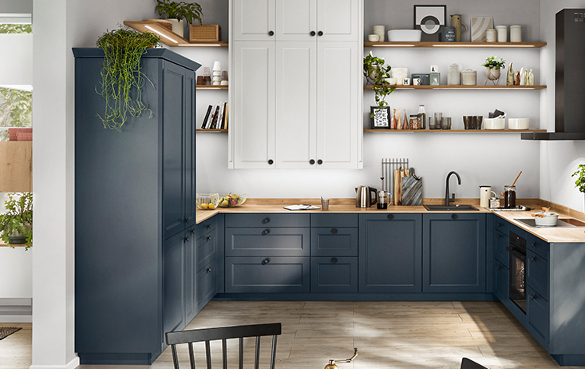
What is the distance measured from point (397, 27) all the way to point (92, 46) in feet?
10.0

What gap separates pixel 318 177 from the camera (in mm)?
5874

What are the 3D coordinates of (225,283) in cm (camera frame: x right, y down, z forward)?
(-63, 93, 540)

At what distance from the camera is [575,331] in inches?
142

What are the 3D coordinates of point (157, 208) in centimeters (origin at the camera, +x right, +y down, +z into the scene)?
(-88, 16, 379)

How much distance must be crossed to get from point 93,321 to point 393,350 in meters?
2.06

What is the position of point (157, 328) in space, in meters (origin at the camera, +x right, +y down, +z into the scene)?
(-0.90, 0.96, 3.85)

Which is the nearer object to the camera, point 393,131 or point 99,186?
point 99,186

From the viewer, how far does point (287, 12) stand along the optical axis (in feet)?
17.8

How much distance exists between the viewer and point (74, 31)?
3737 millimetres

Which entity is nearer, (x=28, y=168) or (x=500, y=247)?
(x=28, y=168)

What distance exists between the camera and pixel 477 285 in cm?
523

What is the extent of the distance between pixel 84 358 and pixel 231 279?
5.75 feet

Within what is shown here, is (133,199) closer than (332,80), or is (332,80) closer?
(133,199)

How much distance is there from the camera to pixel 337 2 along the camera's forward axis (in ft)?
17.7

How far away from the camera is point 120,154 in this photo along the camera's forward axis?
378cm

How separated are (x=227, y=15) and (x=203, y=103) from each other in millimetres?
922

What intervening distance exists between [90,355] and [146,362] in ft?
1.23

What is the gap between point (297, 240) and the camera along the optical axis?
5.35 meters

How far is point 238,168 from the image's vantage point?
219 inches

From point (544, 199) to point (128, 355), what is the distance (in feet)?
13.4
